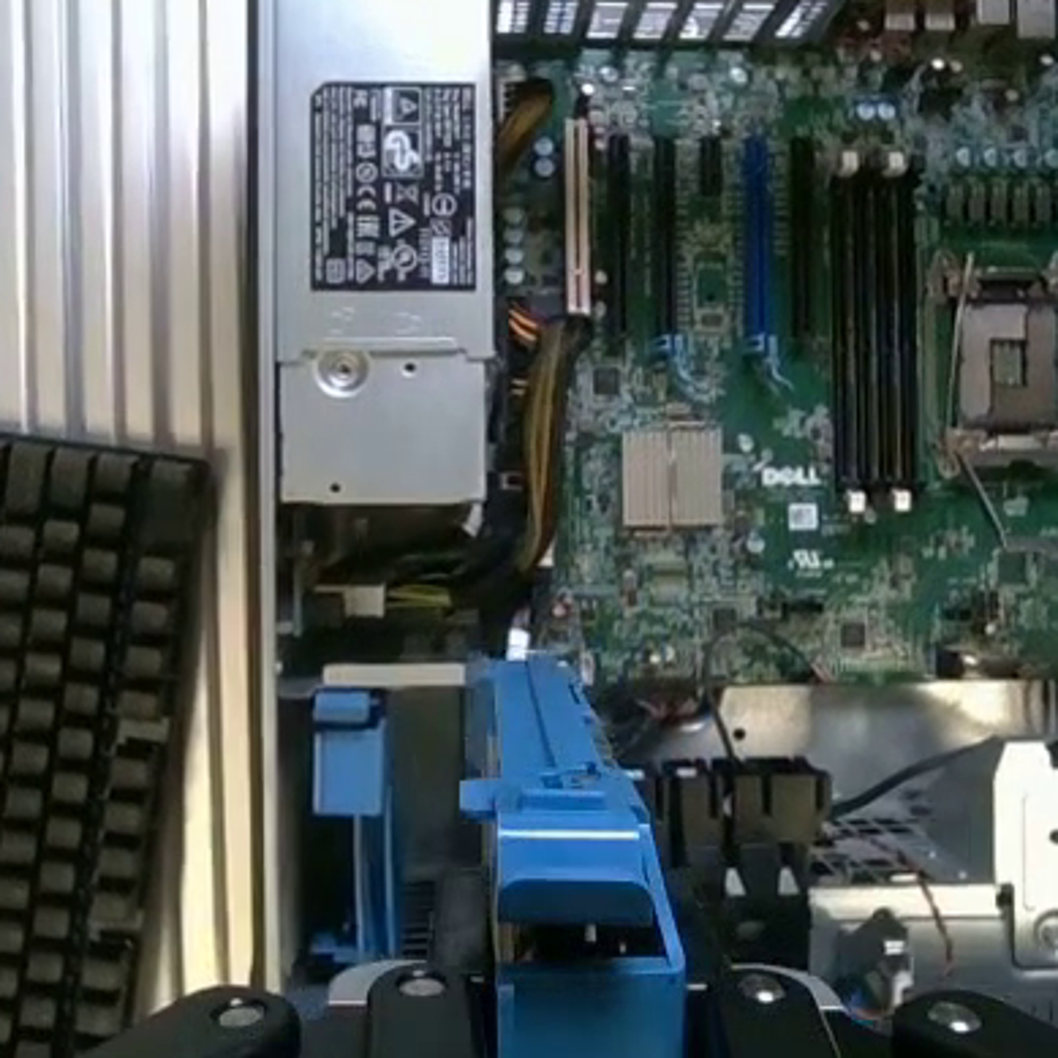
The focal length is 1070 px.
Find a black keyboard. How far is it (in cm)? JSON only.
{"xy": [42, 618], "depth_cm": 45.5}
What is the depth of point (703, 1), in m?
0.44
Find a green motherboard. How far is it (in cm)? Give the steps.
Position in the image: (882, 406)
Edge pixels: (838, 50), (866, 680)
Span in pixels = sqrt((866 - 838)^2 + (680 - 50)^2) = 631 px
True span ≈ 28.7 cm
Distance from the camera = focal length * true span / span in pixels = 1070 * 28.7 / 631 = 48.7 cm
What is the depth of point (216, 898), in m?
0.48
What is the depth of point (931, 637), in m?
0.48
